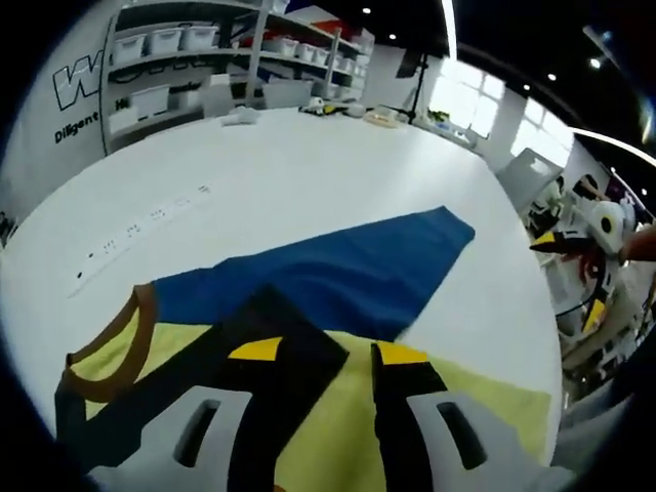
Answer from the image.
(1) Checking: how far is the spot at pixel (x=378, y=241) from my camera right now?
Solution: roughly 25.5 centimetres
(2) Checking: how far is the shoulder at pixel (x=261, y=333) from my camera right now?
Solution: roughly 14.2 centimetres
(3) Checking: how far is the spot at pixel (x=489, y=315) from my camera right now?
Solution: roughly 19.6 centimetres
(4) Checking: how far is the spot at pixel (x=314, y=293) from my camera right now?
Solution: roughly 18.4 centimetres
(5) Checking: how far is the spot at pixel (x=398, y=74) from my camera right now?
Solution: roughly 156.5 centimetres
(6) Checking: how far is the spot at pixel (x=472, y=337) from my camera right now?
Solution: roughly 17.2 centimetres
